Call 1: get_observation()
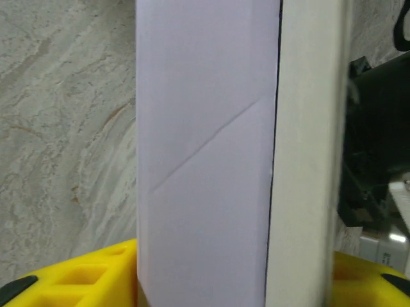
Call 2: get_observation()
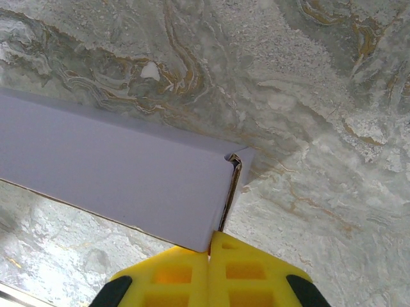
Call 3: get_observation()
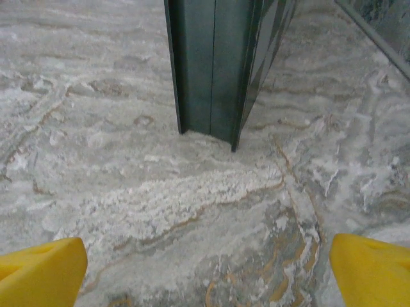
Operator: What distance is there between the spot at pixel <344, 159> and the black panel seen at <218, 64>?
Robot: The distance is about 11.2 centimetres.
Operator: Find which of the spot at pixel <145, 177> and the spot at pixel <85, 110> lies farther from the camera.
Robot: Looks like the spot at pixel <85, 110>.
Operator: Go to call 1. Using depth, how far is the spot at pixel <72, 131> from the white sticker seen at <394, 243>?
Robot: Around 21.6 centimetres.
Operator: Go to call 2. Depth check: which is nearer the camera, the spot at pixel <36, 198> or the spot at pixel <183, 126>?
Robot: The spot at pixel <183, 126> is closest.
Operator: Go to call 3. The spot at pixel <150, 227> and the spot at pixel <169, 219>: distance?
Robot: The distance is about 1.1 centimetres.
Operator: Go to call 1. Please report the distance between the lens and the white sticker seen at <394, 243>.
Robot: About 15.2 centimetres.
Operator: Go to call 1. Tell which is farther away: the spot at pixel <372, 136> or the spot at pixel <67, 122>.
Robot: Probably the spot at pixel <67, 122>.
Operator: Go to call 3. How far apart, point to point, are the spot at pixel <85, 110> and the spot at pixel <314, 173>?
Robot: About 17.5 centimetres, straight-line.
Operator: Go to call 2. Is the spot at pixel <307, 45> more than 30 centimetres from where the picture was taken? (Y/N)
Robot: N
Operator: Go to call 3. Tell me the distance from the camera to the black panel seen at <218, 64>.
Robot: Around 12.4 centimetres.
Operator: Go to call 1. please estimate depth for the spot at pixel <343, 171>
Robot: 11.2 centimetres or so.
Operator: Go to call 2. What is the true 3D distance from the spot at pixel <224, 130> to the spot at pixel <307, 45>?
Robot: Straight line: 10.6 centimetres.
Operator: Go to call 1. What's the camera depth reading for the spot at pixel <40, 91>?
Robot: 15.4 centimetres or so.
